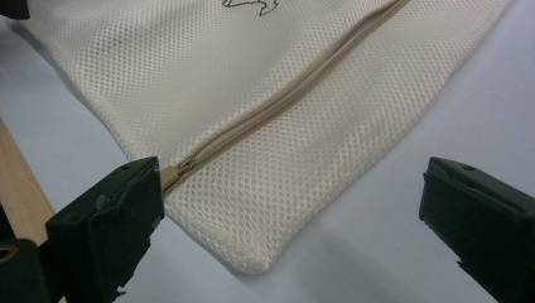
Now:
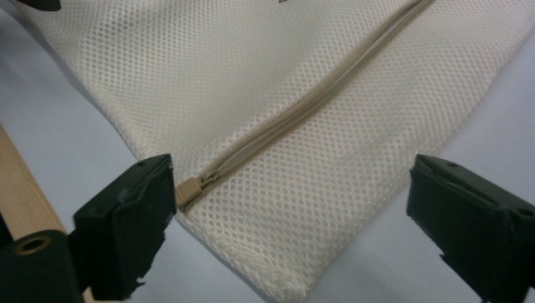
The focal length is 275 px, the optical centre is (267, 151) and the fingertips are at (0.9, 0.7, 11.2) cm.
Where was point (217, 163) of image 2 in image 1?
[194, 153]
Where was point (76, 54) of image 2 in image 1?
[75, 66]
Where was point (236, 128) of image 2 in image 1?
[212, 123]
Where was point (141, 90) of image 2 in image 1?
[133, 95]
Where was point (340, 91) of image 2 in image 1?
[310, 89]
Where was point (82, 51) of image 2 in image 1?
[81, 63]
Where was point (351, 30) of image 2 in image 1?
[320, 36]
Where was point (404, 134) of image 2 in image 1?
[366, 123]
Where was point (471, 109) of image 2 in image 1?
[429, 100]
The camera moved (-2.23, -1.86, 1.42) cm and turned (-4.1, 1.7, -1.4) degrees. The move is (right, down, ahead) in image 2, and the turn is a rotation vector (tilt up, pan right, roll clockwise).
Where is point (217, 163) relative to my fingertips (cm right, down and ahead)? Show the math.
Match in image 1: (194, 153)
Lens distortion: small
Without the rotation = (194, 153) rotated by (4.1, -1.7, 1.4) degrees = (185, 131)
Disparity in x = 185 - 217 = -32 px
Pixels from centre = 185 - 267 = -82 px
Depth = (focal length * move right - pixels from centre * move ahead) / disparity = (275 * (-2.23) - (-82) * 1.42) / (-32) = (-613.25 - (-116.44)) / (-32) = -496.81 / (-32) = 15.5 cm
Right of the camera = (x - centre x) * depth / focal length = (217 - 267) * 15.5 / 275 = -2.8 cm
Down from the camera = (y - centre y) * depth / focal length = (163 - 151) * 15.5 / 275 = 0.7 cm
Offset = (right, down, depth) - fingertips = (-2.8, 0.7, 15.5) - (0.9, 0.7, 11.2) = (-3.7, 0.0, 4.3) cm
Between the fingers? no
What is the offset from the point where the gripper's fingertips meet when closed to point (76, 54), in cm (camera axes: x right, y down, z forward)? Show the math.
Match in image 1: (75, 66)
Lens distortion: small
Without the rotation = (75, 66) rotated by (4.1, -1.7, 1.4) degrees = (60, 37)
Disparity in y = 37 - 54 = -17 px
Pixels from centre = 37 - 151 = -114 px
Depth = (focal length * move down - pixels from centre * move ahead) / disparity = (275 * (-1.86) - (-114) * 1.42) / (-17) = (-511.5 - (-161.88)) / (-17) = -349.62 / (-17) = 20.6 cm
Right of the camera = (x - centre x) * depth / focal length = (76 - 267) * 20.6 / 275 = -14.3 cm
Down from the camera = (y - centre y) * depth / focal length = (54 - 151) * 20.6 / 275 = -7.3 cm
Offset = (right, down, depth) - fingertips = (-14.3, -7.3, 20.6) - (0.9, 0.7, 11.2) = (-15.2, -8.0, 9.4) cm
Between the fingers? no
